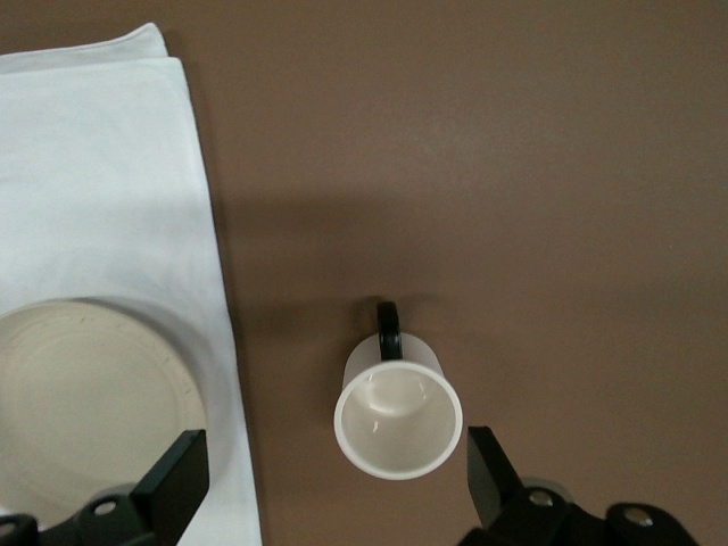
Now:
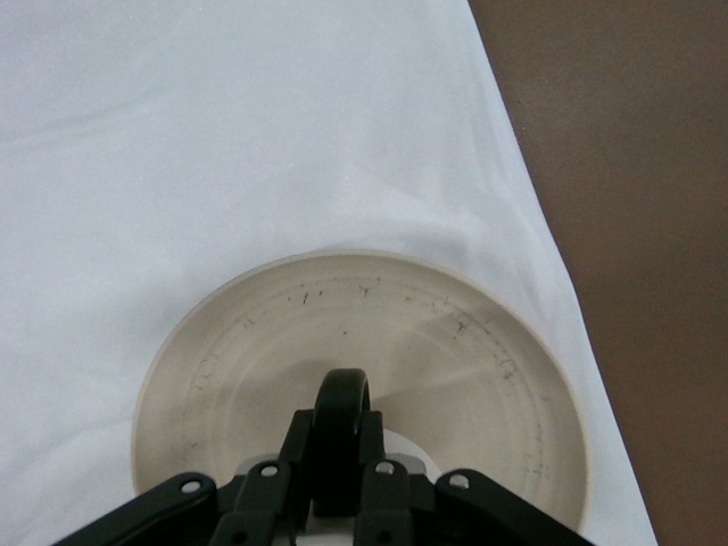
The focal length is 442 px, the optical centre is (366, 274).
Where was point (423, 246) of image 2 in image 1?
[160, 303]
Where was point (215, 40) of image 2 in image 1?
[65, 154]
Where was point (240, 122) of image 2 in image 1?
[70, 204]
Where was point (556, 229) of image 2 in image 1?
[235, 314]
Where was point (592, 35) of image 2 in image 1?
[272, 221]
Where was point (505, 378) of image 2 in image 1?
[188, 385]
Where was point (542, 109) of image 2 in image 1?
[239, 251]
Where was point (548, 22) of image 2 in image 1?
[252, 207]
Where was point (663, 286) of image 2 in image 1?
[284, 359]
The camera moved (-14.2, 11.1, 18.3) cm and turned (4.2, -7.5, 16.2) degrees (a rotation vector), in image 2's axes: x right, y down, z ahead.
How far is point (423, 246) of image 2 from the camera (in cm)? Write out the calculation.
In image 1: (160, 303)
Lens distortion: small
Corrected for the turn = (160, 303) rotated by (-4.2, 7.5, -16.2) degrees = (244, 380)
Disparity in x = 244 - 423 = -179 px
Pixels from centre = 244 - 366 = -122 px
Depth = (focal length × move right - pixels from centre × move ahead) / disparity = (442 × (-14.2) - (-122) × 18.3) / (-179) = (-6276.4 - (-2232.6)) / (-179) = -4043.8 / (-179) = 22.6 cm
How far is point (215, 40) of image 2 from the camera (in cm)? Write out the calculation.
In image 1: (65, 154)
Lens distortion: small
Corrected for the turn = (65, 154) rotated by (-4.2, 7.5, -16.2) degrees = (130, 268)
Disparity in y = 268 - 40 = 228 px
Pixels from centre = 268 - 274 = -6 px
Depth = (focal length × move down - pixels from centre × move ahead) / disparity = (442 × 11.1 - (-6) × 18.3) / 228 = (4906.2 - (-109.8)) / 228 = 5016 / 228 = 22.0 cm
